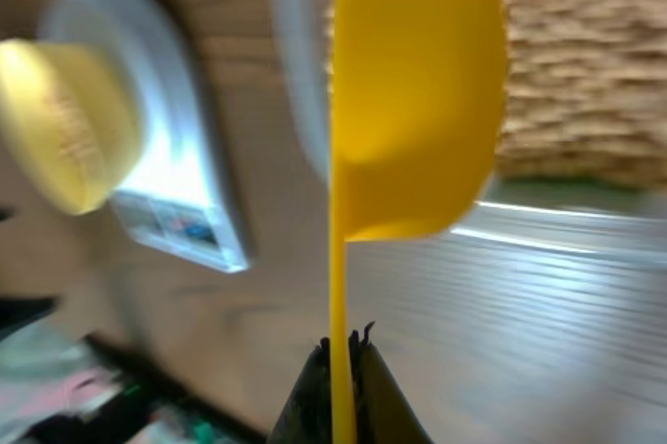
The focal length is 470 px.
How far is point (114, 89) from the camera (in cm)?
29.1
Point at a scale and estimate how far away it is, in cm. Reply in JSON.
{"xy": [173, 203], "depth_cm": 40.3}
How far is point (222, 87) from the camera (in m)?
0.32
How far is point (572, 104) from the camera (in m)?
0.19
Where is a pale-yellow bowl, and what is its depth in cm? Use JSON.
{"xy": [43, 120], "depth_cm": 35.2}
